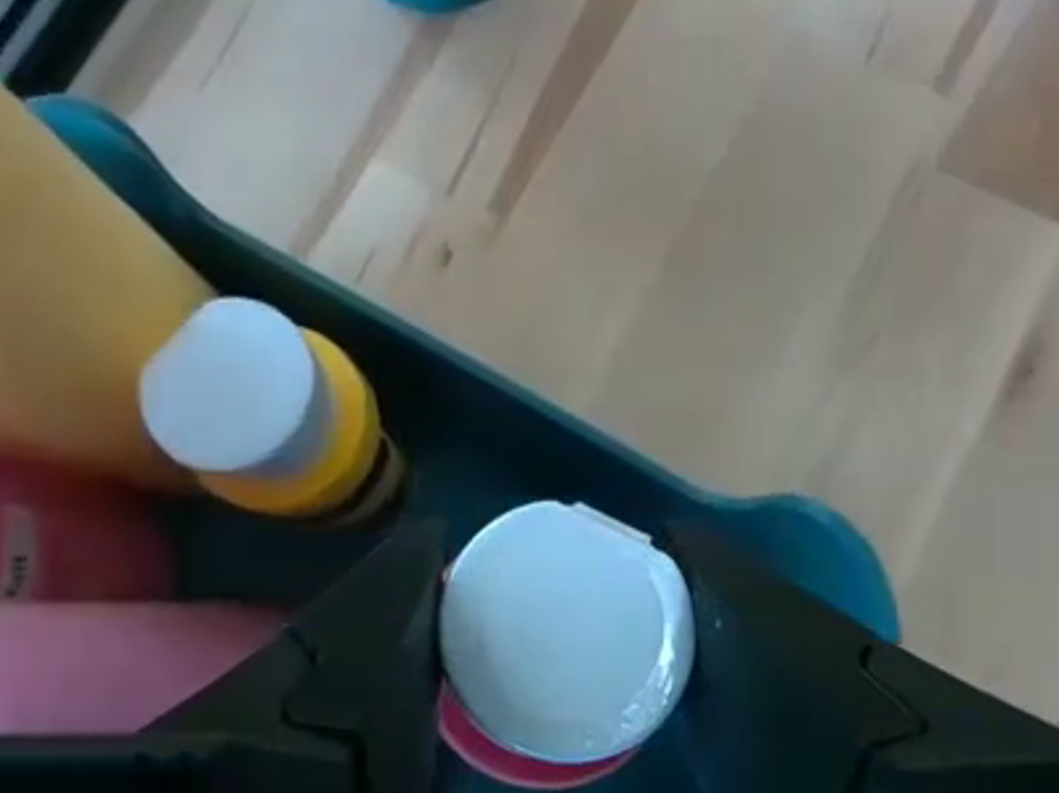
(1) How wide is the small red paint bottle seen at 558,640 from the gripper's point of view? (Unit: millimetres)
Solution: 26 mm
